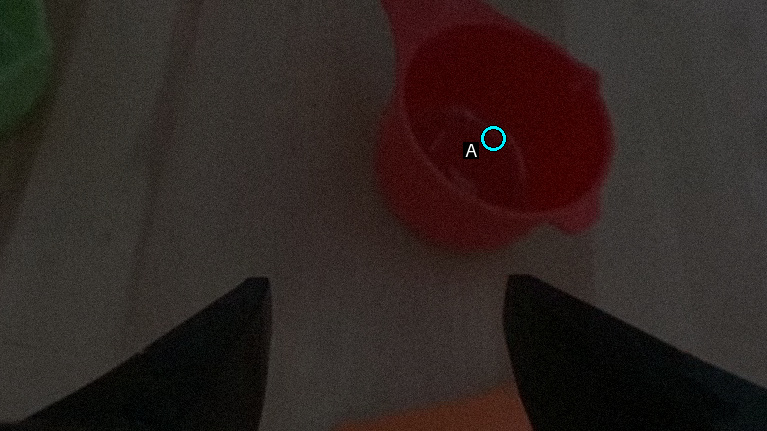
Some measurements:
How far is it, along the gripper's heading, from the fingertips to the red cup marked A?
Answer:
16.5 centimeters.
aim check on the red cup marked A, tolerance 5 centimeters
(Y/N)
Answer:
N.
